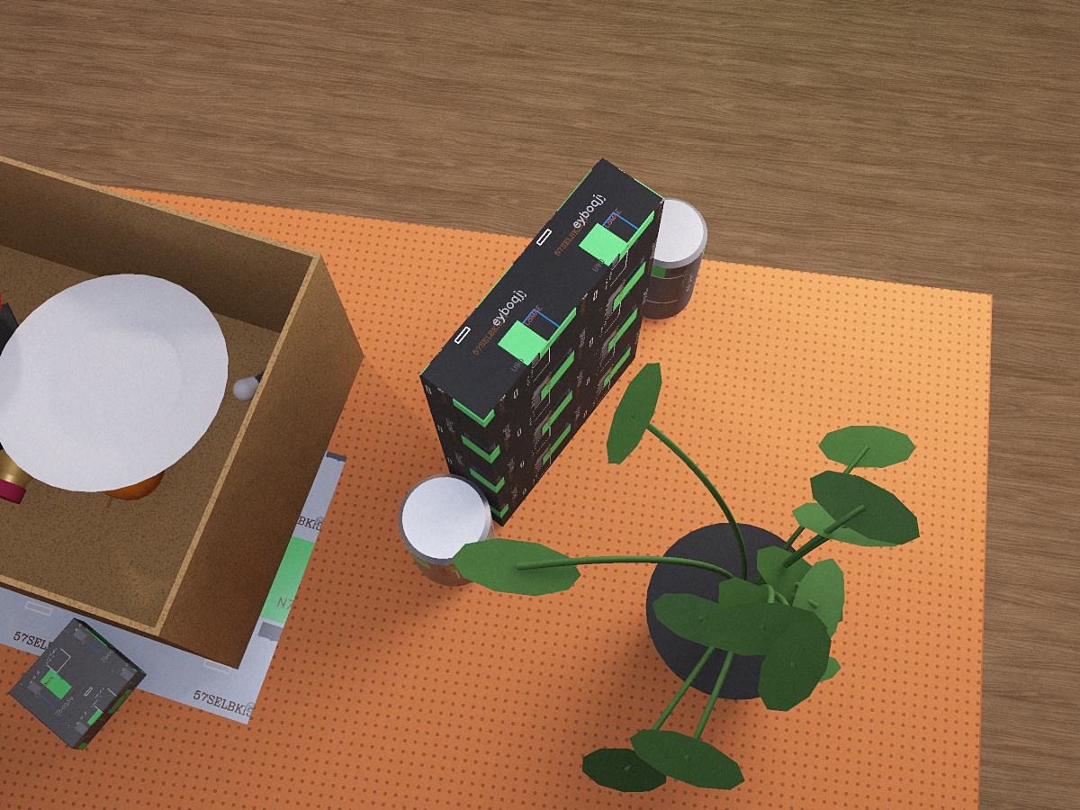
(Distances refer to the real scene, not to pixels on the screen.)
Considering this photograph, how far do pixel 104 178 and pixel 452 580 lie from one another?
55.35 inches

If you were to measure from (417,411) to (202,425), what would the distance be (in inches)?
9.10

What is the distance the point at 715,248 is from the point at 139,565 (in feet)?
4.161

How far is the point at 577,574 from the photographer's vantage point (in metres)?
0.661

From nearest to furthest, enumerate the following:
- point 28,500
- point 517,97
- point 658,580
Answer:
point 658,580
point 28,500
point 517,97

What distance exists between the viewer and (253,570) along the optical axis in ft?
3.235

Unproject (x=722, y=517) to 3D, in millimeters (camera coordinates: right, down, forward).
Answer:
(161, 99, 1068)

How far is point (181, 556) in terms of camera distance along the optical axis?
3.471 feet

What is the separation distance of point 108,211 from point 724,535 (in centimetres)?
55.0

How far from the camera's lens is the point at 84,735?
0.991 metres

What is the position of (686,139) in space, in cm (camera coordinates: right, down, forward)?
(25.8, -46.9, 213.2)

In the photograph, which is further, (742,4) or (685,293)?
(742,4)

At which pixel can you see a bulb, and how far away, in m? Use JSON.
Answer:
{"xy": [247, 387], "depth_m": 1.085}

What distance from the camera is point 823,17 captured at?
7.242 feet

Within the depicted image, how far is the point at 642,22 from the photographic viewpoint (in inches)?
86.93

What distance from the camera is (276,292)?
101.3 centimetres

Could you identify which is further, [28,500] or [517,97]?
[517,97]

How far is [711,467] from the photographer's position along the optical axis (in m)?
1.082
